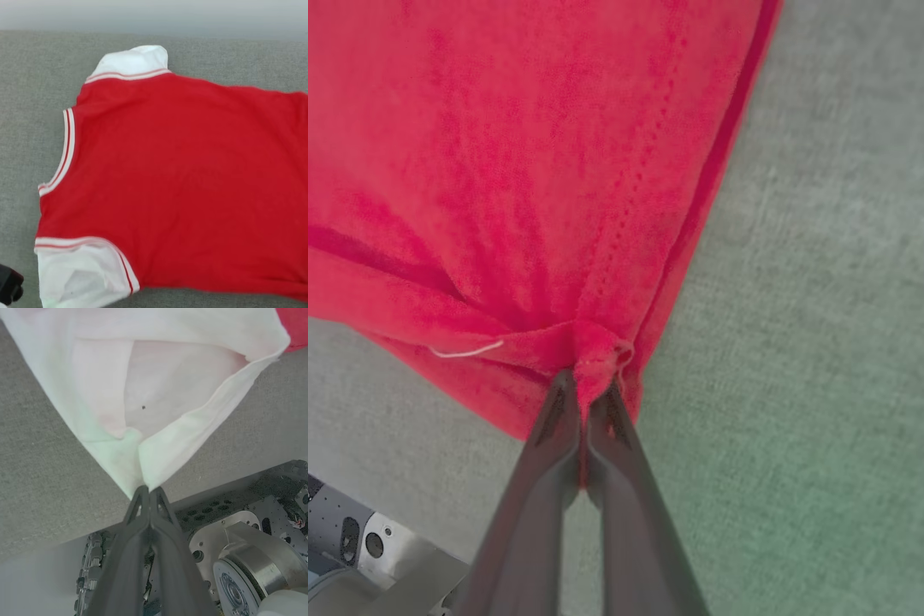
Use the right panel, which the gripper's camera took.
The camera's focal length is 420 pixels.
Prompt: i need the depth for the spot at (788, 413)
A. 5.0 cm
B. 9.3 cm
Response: B

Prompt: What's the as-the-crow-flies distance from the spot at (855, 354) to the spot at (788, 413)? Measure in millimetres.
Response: 18 mm

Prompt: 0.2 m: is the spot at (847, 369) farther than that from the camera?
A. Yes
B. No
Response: B

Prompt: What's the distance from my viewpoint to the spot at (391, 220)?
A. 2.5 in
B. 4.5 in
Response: B

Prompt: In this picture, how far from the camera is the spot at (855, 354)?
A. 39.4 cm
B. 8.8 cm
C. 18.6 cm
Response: B

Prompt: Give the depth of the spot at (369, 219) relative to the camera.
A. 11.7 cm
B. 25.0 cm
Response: A

